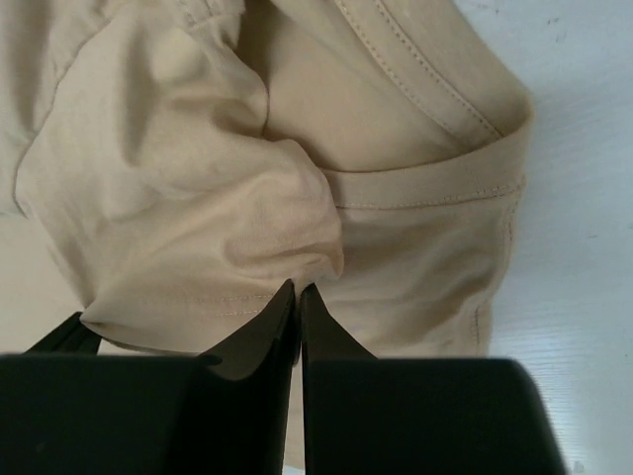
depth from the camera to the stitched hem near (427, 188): 14.2 cm
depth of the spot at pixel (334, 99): 13.7 cm
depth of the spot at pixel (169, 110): 14.7 cm
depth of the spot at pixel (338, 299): 18.9 cm
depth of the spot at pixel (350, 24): 11.5 cm
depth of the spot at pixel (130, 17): 13.3 cm
